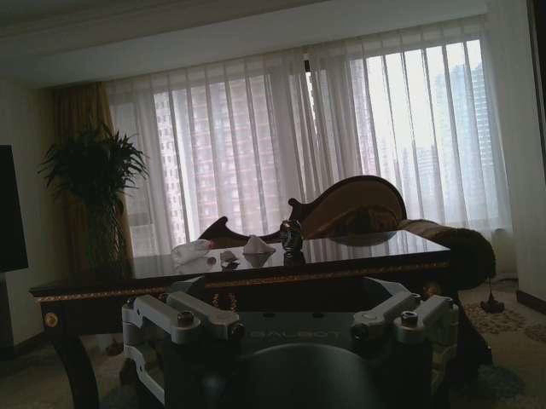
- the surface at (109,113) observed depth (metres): 3.21
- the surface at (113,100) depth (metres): 3.28
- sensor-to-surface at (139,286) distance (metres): 0.89
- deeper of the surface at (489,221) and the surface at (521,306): surface at (489,221)
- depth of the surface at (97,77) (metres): 3.03
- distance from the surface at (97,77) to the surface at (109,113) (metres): 0.33
